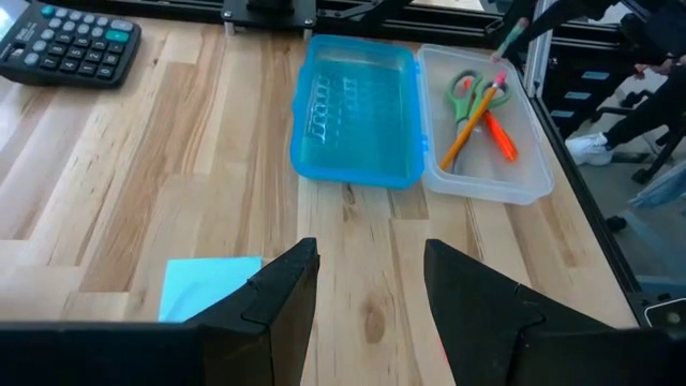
What is the two-direction offset between the gripper axis and the light blue square notepad at (200, 279)? Report lengths in mm. left by 130 millimetres, down by 106 millimetres
How far the fingers are from the blue lid at (356, 143)? Report lengths in mm. 296 millimetres
find the forward offset of the light blue square notepad at (200, 279) from the fingertips along the gripper's pointing direction
Report lengths in mm. 148 millimetres
